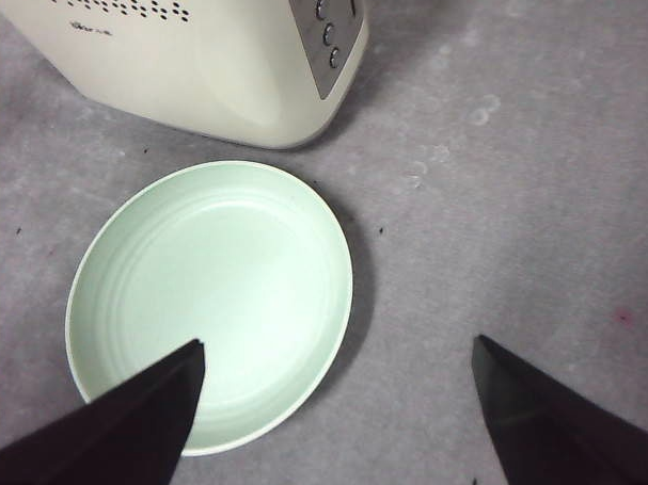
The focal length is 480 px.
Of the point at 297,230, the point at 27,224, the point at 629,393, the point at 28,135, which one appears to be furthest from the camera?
the point at 28,135

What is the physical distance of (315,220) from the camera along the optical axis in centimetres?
34.4

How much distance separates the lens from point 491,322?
30.4 centimetres

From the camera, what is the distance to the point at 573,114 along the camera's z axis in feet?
1.14

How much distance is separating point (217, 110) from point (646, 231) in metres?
0.30

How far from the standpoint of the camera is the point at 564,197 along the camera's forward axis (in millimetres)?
325

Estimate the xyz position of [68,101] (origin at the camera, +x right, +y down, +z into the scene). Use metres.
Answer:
(-0.239, -0.132, 0.460)

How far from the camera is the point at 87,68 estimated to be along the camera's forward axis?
0.37 m

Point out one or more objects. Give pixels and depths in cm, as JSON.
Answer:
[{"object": "mint-green plate", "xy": [112, 272], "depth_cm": 36.0}]

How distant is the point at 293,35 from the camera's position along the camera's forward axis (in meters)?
0.28

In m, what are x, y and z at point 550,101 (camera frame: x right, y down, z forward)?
(0.169, -0.106, 0.356)

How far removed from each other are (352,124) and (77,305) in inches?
9.60

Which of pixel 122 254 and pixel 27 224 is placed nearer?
pixel 122 254

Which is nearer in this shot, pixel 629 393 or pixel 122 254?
pixel 629 393

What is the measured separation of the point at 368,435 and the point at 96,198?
0.29 m

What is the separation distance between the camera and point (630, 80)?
1.146 ft

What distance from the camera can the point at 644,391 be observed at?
0.27 m

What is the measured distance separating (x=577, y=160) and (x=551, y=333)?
0.13 metres
